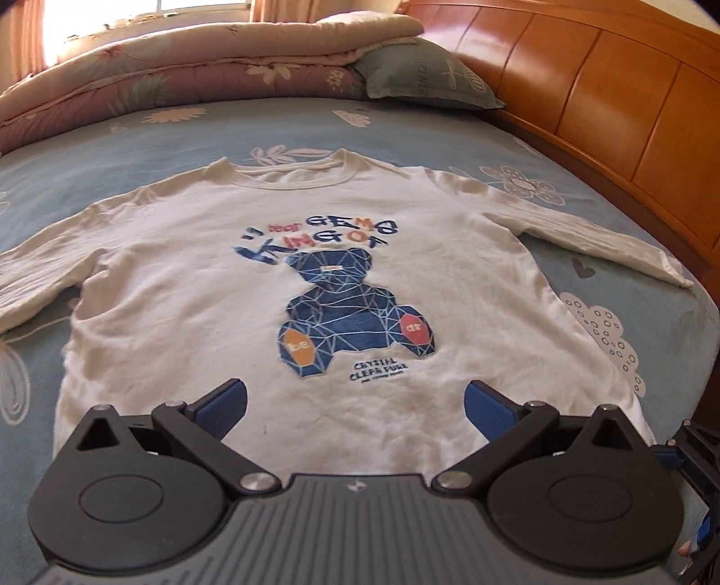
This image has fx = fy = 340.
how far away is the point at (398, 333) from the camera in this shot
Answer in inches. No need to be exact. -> 9
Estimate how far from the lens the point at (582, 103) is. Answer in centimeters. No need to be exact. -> 60
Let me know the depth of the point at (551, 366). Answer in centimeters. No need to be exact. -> 22
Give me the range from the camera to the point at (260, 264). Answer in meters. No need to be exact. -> 0.25
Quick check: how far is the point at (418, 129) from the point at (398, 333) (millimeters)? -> 577
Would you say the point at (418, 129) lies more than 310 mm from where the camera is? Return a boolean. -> true
